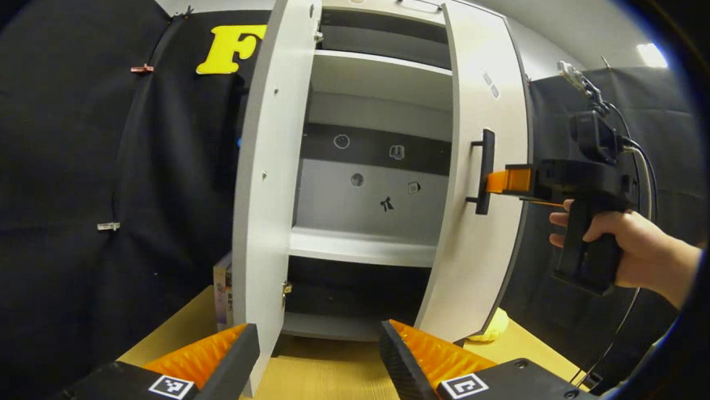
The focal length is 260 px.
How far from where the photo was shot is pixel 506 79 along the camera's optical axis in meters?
0.418

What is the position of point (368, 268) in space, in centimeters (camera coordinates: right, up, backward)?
(4.4, -22.6, -73.2)

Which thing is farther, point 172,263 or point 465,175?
point 172,263

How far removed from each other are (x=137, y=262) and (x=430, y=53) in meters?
1.300

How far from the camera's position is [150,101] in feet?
2.277

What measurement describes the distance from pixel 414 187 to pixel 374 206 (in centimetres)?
13.9

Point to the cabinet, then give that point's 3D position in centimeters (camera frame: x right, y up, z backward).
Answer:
[368,153], at (4.2, 15.2, -73.6)

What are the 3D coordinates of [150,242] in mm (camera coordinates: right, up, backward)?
(-745, -177, -721)

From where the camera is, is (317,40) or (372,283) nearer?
(317,40)

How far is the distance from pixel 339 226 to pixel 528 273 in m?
0.944

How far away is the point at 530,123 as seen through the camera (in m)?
0.437

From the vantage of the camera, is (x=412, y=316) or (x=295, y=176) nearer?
(x=295, y=176)

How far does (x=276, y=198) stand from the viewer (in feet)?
0.997

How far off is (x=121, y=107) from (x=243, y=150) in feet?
2.938

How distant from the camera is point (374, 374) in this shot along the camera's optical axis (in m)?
0.467

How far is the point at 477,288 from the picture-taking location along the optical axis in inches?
17.75

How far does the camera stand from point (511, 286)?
0.997 m

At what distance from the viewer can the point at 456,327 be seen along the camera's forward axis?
452mm
